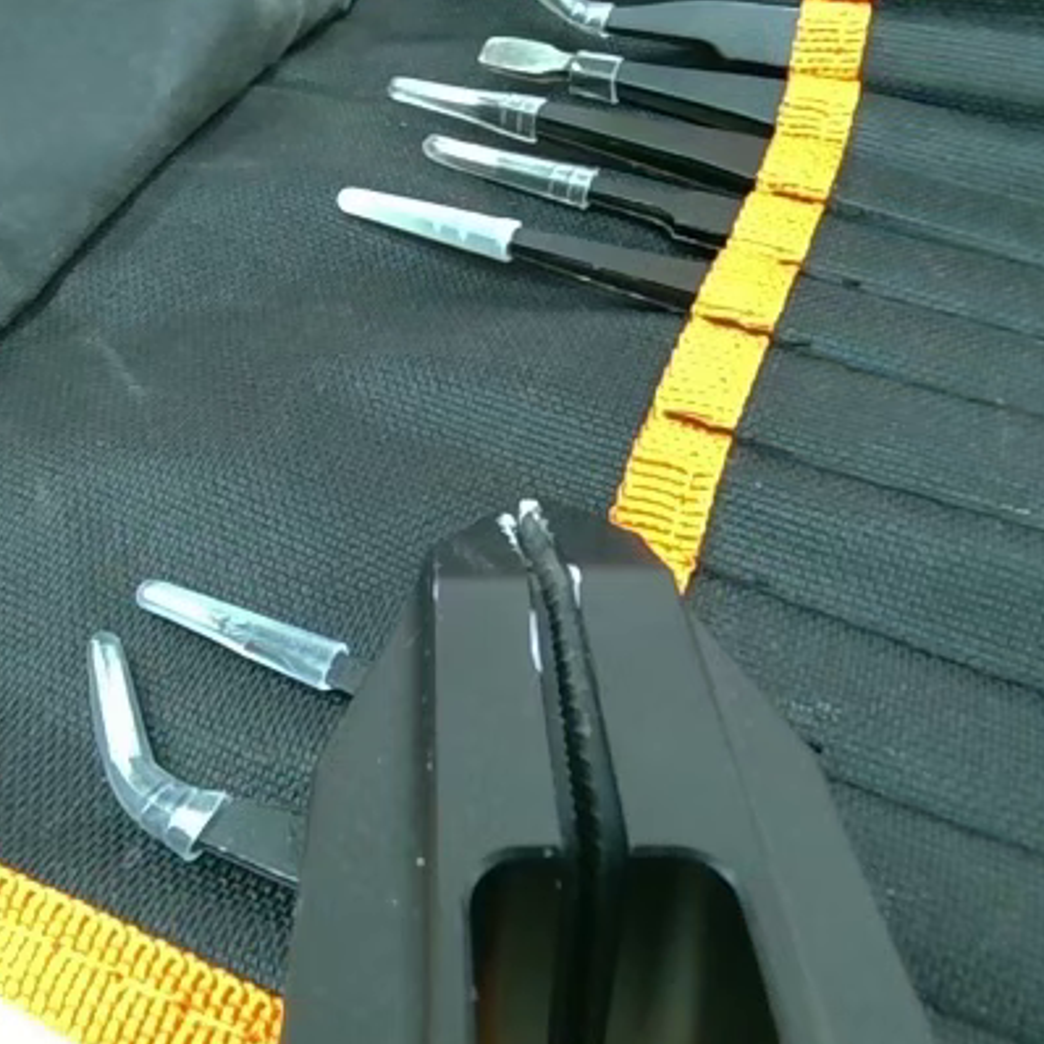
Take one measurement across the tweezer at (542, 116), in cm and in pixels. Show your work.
Real size ≈ 5.6 cm
Endpoints: (392, 82), (755, 165)
Size in the image = √((755 - 392)² + (165 - 82)²) = 372 px
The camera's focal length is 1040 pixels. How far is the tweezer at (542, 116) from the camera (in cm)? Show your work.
Distance = focal length × real size / size in the image = 1040 × 5.6 / 372 = 15.7 cm
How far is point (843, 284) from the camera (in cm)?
12.7
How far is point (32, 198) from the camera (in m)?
0.141
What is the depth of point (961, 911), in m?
0.083
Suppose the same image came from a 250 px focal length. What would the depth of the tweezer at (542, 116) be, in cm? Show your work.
Distance = focal length × real size / size in the image = 250 × 5.6 / 372 = 3.8 cm
